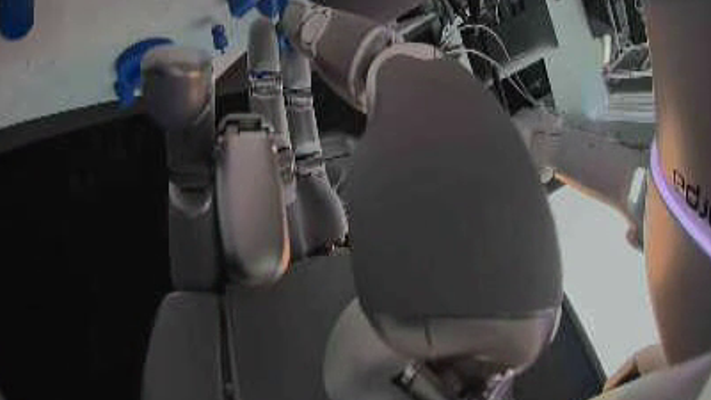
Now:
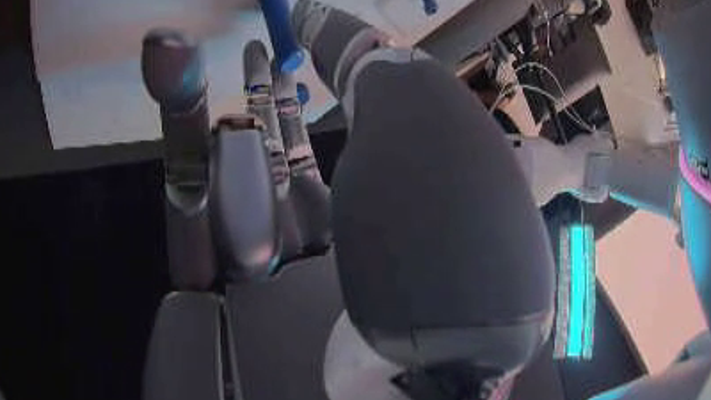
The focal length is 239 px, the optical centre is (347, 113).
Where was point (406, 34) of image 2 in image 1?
out of view
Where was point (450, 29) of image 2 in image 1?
out of view
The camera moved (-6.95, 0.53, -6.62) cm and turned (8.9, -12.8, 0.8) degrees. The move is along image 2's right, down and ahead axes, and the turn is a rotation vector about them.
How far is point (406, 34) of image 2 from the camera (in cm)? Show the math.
Same point in image 1: out of view, so can't triangulate
Depth by eye ≈ 29.3 cm
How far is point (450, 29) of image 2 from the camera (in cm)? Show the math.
Same point in image 1: out of view, so can't triangulate
Depth by eye ≈ 37.3 cm
